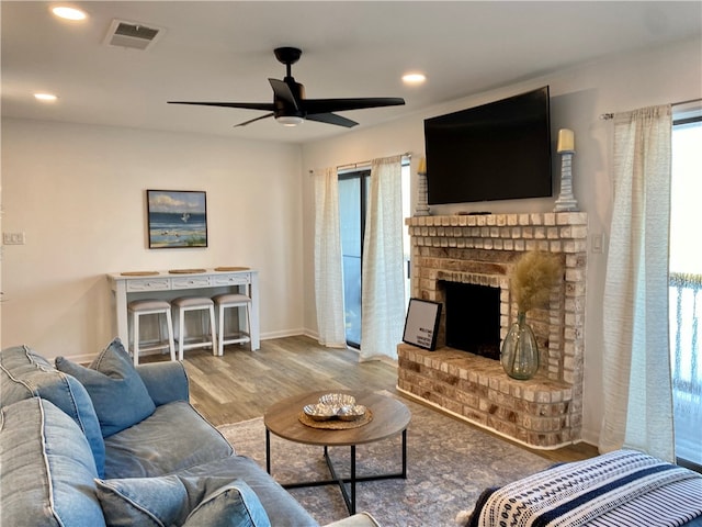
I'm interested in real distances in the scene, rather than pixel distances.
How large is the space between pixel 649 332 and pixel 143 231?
496 centimetres

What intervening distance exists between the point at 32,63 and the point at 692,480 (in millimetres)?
4046

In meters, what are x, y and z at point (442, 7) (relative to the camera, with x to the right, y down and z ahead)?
(0.43, -1.21, 2.36)

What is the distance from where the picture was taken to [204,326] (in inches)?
235

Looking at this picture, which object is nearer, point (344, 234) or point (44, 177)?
point (44, 177)

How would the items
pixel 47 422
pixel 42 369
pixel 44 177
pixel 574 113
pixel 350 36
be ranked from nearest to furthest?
pixel 47 422 → pixel 42 369 → pixel 350 36 → pixel 574 113 → pixel 44 177

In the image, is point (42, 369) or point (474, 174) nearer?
point (42, 369)

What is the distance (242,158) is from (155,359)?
8.46 ft

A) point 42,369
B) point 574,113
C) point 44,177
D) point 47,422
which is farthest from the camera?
point 44,177

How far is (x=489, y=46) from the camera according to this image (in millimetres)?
2920

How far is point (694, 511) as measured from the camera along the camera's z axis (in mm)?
1462

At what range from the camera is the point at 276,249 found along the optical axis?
6492 millimetres

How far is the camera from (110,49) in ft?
9.62

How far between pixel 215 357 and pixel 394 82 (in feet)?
11.6

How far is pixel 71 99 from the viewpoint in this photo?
4.12 m

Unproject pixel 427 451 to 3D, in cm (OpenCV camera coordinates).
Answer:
(49, 120, 318)

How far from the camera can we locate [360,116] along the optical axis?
4.81m

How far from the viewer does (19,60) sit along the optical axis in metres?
3.14

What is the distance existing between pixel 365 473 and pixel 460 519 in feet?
4.42

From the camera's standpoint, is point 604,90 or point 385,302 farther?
point 385,302

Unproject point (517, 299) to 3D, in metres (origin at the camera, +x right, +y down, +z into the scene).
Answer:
(1.14, 0.24, 3.42)

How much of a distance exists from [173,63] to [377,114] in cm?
208

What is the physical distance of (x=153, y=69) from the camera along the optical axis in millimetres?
3314
